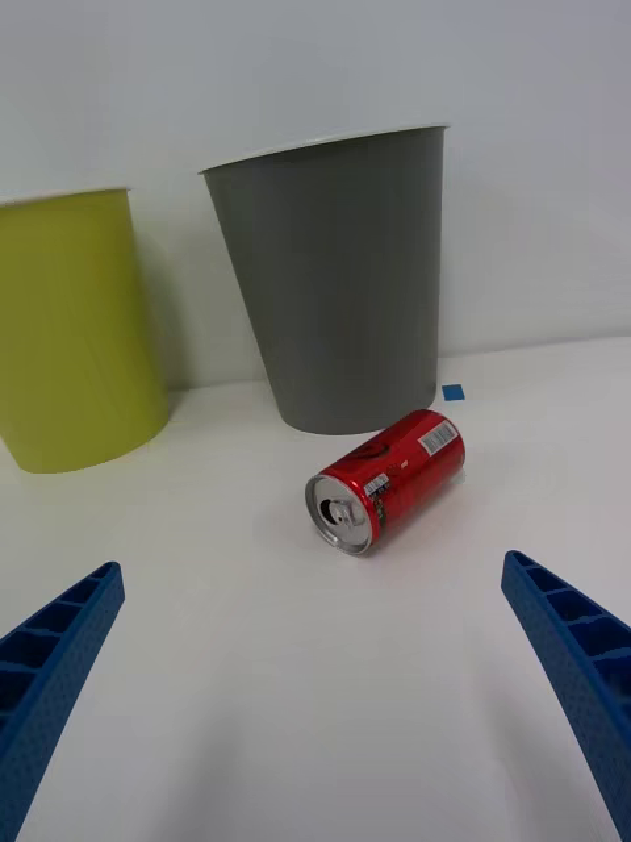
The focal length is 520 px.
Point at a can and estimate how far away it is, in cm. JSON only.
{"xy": [387, 480], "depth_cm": 29.7}
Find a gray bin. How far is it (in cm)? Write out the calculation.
Location: (335, 291)
Edge pixels: (322, 144), (370, 432)
Size in pixels = √((370 − 322)² + (432 − 144)²) = 292 px
Real size ≈ 22.7 cm
Depth = focal length × real size / size in pixels = 520 × 22.7 / 292 = 40.4 cm
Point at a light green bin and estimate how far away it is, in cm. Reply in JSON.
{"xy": [72, 330], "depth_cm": 41.9}
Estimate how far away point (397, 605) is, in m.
0.268
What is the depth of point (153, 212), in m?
0.533
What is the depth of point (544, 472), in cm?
35.3
